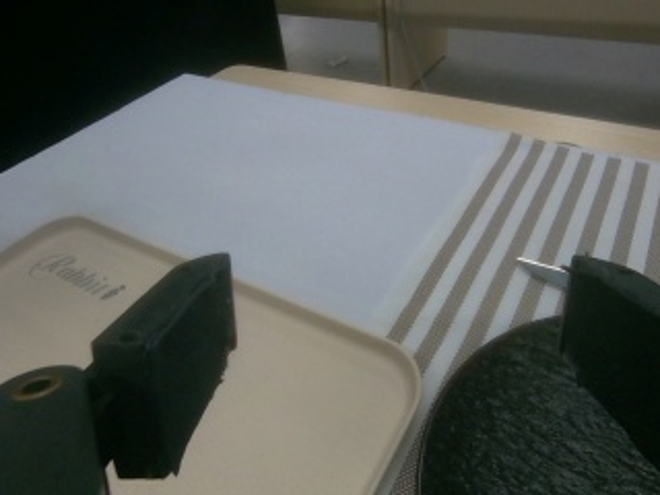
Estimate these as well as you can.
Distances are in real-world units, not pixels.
1. Compute the norm of the vector from the spot at pixel column 440, row 44 to the spot at pixel column 407, row 145. A rough figure will do.
~1854mm
2. Tell me the distance from the viewpoint to the spot at pixel column 343, row 376. A rough figure will do.
It's roughly 274mm from the lens.
3. Can you tell how far the spot at pixel column 444, row 368 is from the camera? A rough figure will do.
The camera is 268mm from the spot at pixel column 444, row 368.
4. Check the photo: how much farther is the spot at pixel column 440, row 44 than the spot at pixel column 407, row 145? A rough figure will do.
1595mm.
5. Camera distance of the spot at pixel column 372, row 448? A rough figure will do.
About 239mm from the camera.
6. Estimate how far from the lens the spot at pixel column 436, row 104 is. A rough figure will do.
520mm or so.
7. I need to know: is the spot at pixel column 318, row 29 over 5000mm from the camera? Yes or no?
no
